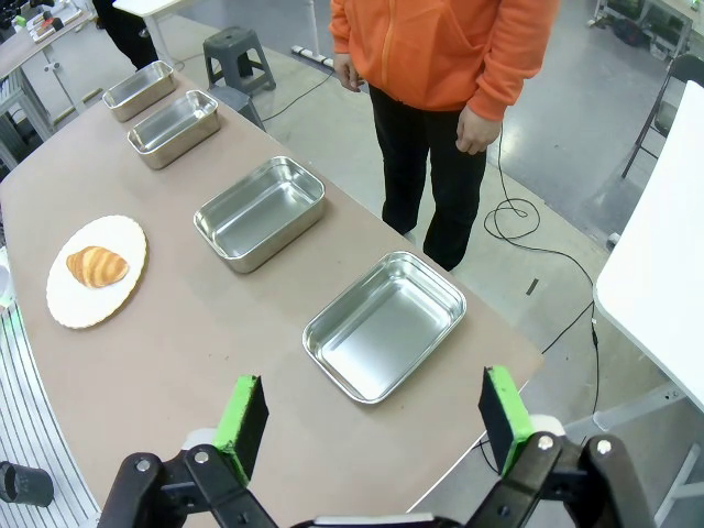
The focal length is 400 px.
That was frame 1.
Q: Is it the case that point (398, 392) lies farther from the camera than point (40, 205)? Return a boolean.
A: false
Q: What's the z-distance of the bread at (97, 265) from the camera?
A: 55.6 centimetres.
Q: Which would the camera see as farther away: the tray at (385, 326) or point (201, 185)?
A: Point (201, 185) lies farther out.
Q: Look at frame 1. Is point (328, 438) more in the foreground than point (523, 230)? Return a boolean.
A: true
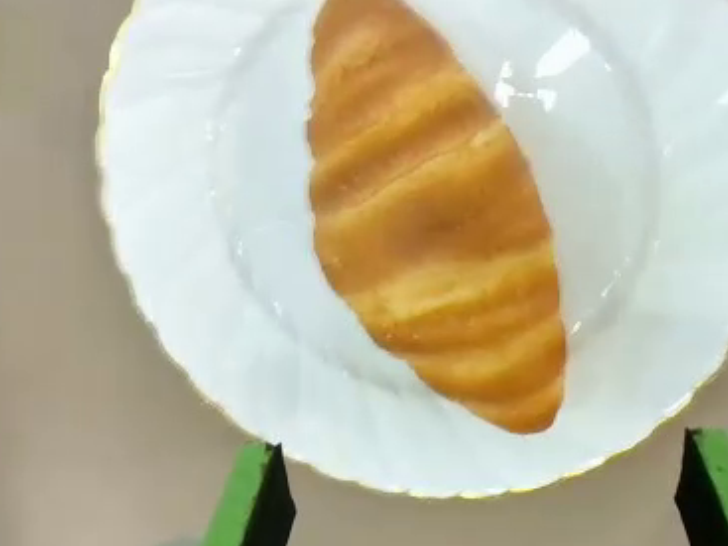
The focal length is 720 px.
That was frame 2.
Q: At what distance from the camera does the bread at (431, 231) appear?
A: 18.4 centimetres.
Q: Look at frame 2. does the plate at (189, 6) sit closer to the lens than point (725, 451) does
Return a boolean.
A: false
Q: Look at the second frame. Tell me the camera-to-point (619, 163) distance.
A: Around 20.6 centimetres.
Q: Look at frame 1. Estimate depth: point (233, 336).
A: Roughly 52.0 centimetres.
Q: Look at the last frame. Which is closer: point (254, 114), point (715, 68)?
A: Point (715, 68) sits closer.
